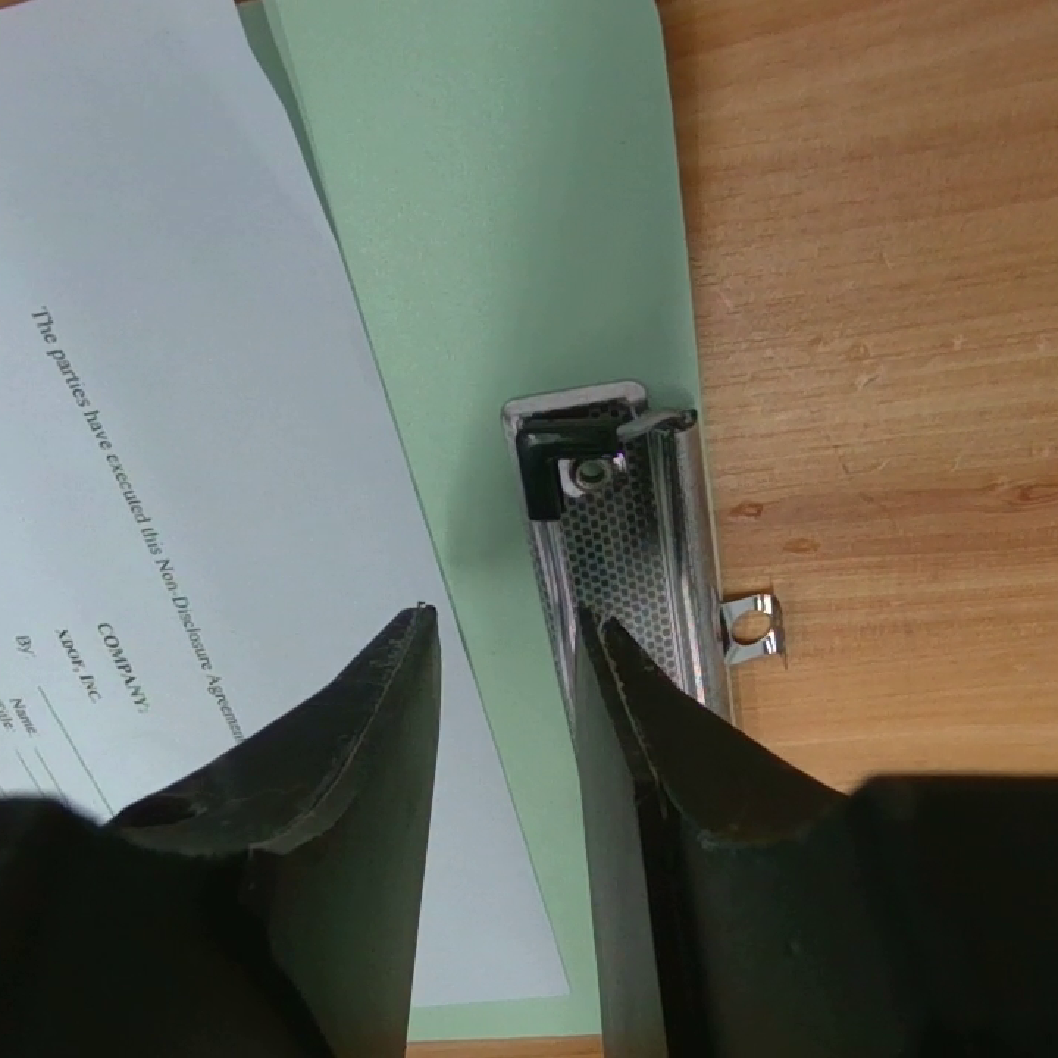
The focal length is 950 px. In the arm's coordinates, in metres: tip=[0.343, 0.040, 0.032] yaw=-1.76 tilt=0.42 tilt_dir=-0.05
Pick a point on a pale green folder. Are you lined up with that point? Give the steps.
Pale green folder: pixel (482, 105)
Spot straight below the gripper: (509, 580)
Error right in the picture ≈ -0.002 m
Error up in the picture ≈ 0.076 m
Picture right, in the arm's axes = (cos(yaw), sin(yaw)) = (cos(-1.76), sin(-1.76)) = (-0.188, -0.982)
Picture up, in the arm's axes = (-sin(yaw), cos(yaw)) = (0.982, -0.188)
Move = error right * picture right + error up * picture up = -0.002 * (-0.188, -0.982) + 0.076 * (0.982, -0.188) = (0.075, -0.012) m
Target = tip + move = (0.343, 0.040) + (0.075, -0.012) = (0.418, 0.028) m
Length of the move = sqrt(0.075^2 + (-0.012)^2) = 0.076 m
Lined up (within 0.02 m)? 0.076 >= 0.02, so no
